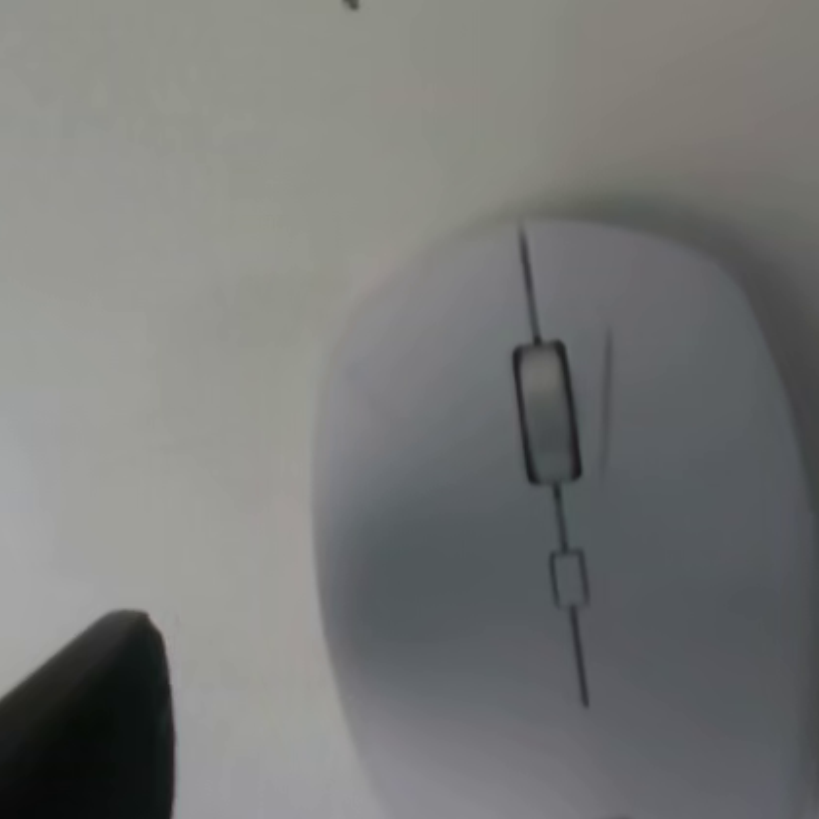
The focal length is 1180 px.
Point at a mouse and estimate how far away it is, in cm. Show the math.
Position in the image: (568, 560)
Opposite edges: (314, 521), (816, 521)
Span in pixels = 816 - 314 = 502 px
Physical span ~ 6.0 cm
Distance from the camera = focal length * physical span / span in pixels = 1180 * 6.0 / 502 = 14.1 cm
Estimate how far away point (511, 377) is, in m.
0.139
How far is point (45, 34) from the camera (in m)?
0.156
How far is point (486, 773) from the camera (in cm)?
13.7
